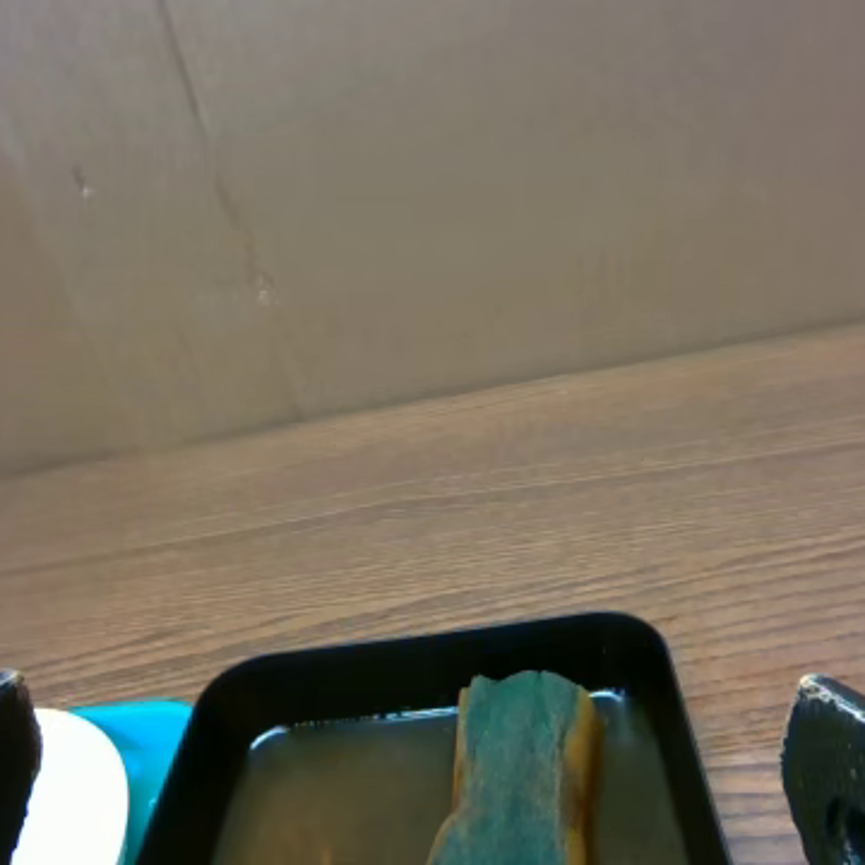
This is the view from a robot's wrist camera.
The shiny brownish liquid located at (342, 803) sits 23.8cm from the gripper's fingertips.
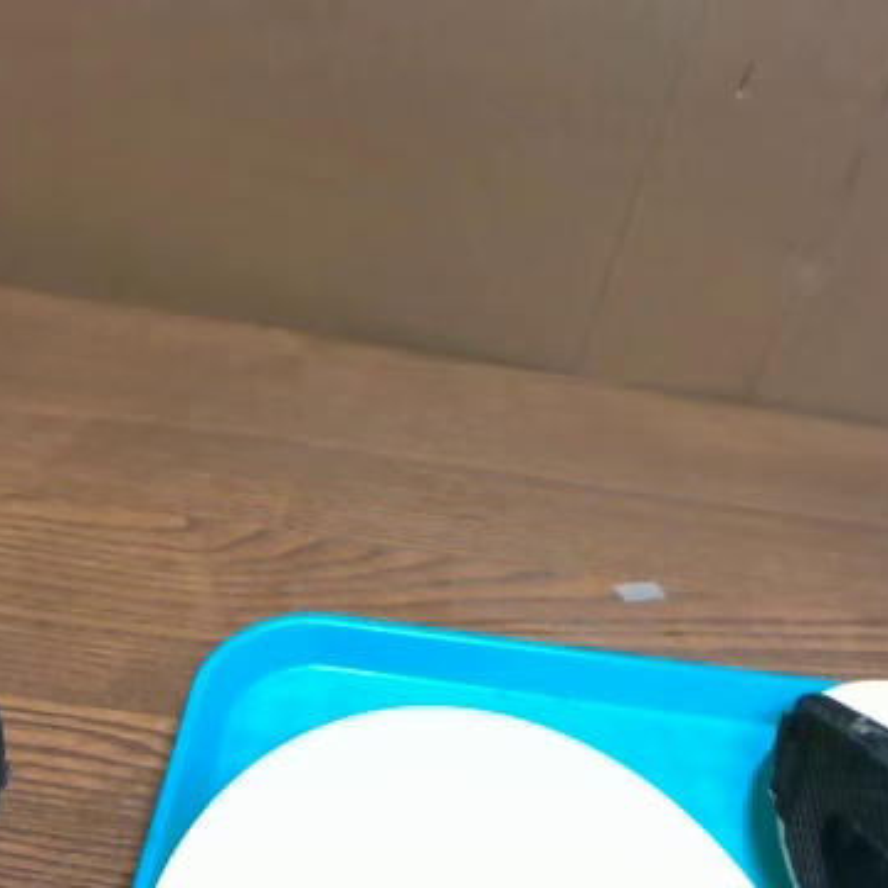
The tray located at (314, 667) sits 23.4cm from the gripper's fingertips.
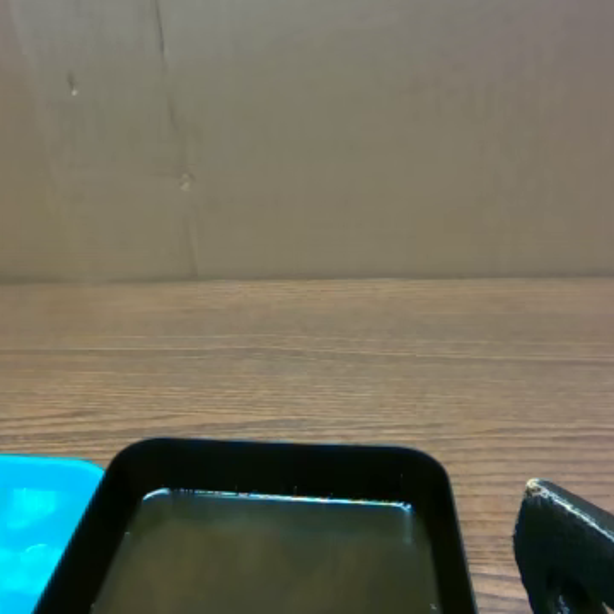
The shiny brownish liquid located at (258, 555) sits 23.1cm from the gripper's fingertips.
